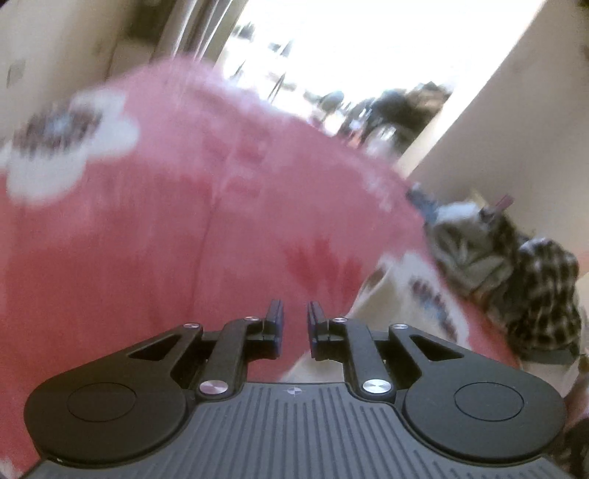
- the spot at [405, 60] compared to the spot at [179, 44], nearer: the spot at [179, 44]
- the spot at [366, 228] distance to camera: 44 centimetres
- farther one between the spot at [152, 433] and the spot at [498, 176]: the spot at [498, 176]
